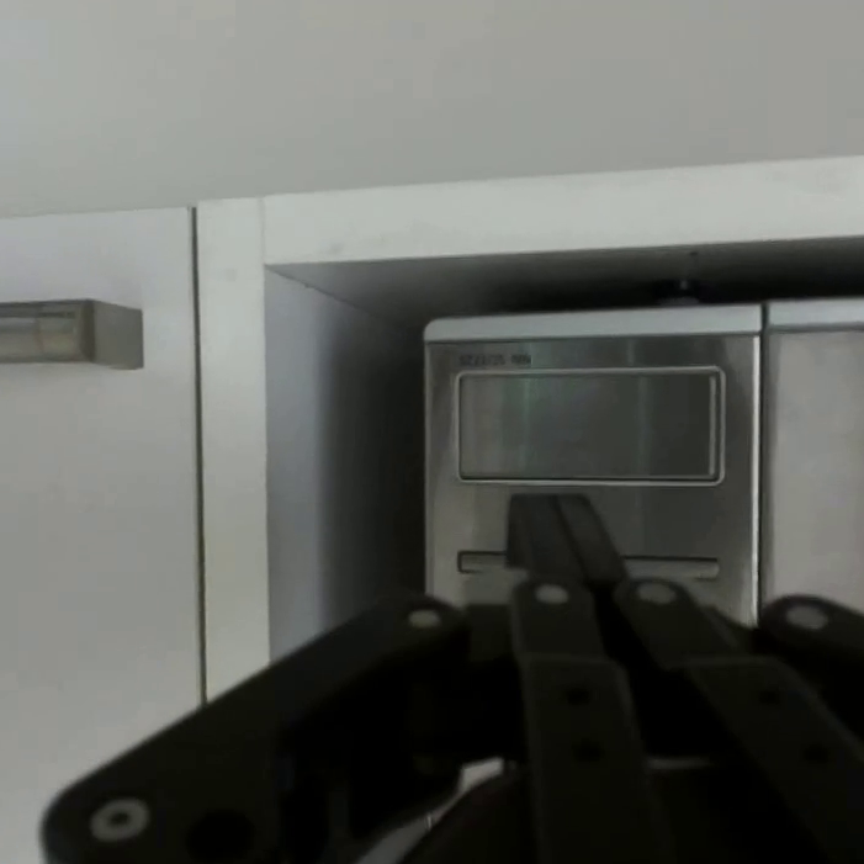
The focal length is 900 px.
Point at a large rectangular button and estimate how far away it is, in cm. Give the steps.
Position in the image: (589, 428)
Opposite edges: (457, 424), (722, 424)
Apparent size = 722 - 457 = 265 px
Physical size ≈ 6.9 cm
Distance from the camera = focal length * physical size / apparent size = 900 * 6.9 / 265 = 23.4 cm
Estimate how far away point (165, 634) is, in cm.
25.8
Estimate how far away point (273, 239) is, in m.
0.242
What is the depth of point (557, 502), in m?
0.160
